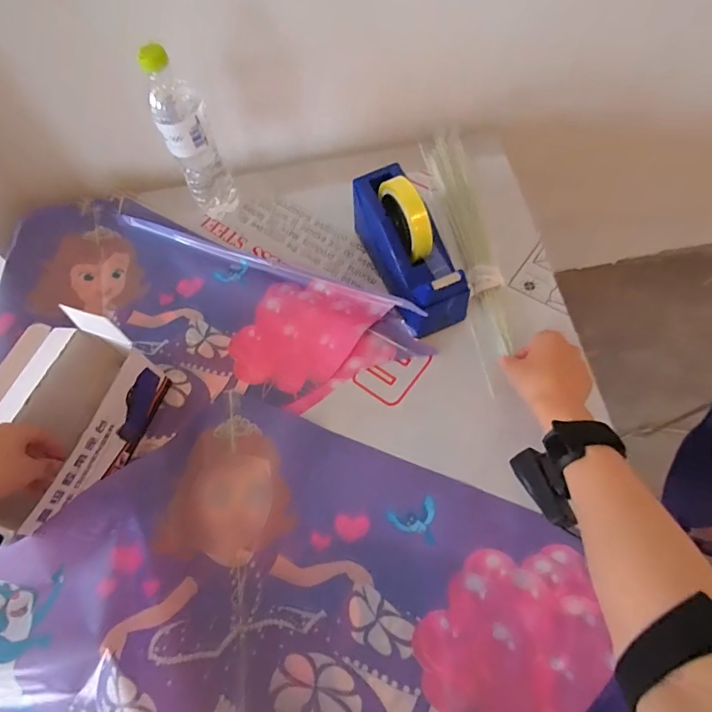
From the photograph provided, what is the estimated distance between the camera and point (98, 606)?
1.325 ft

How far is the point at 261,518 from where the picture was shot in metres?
0.463

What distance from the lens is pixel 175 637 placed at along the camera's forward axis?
1.344 feet

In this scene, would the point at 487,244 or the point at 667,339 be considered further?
the point at 667,339

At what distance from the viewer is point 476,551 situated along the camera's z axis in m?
0.439

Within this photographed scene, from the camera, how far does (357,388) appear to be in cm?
52.9

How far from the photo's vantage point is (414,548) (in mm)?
444

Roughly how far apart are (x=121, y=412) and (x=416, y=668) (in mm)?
400

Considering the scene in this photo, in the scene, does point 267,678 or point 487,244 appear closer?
point 267,678

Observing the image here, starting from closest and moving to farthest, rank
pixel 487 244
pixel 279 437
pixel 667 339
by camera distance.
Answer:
pixel 279 437
pixel 487 244
pixel 667 339

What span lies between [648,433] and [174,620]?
34.27 inches

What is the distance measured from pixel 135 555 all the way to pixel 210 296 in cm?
33.9

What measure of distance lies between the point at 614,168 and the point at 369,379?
95.9 centimetres

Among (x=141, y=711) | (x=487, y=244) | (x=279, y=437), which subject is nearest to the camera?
(x=141, y=711)

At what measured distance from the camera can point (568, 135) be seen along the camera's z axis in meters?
1.100

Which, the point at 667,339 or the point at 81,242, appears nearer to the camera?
the point at 81,242

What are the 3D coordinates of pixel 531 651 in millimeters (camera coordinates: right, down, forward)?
(162, 276, 400)

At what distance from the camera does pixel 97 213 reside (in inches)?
25.84

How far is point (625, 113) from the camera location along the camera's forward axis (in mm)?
1054

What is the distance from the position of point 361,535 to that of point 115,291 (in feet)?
1.583

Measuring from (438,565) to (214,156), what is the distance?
22.83 inches

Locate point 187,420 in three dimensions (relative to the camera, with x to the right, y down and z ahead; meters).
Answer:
(-0.214, 0.081, 0.528)

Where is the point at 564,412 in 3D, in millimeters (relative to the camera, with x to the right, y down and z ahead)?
(182, 50, 392)
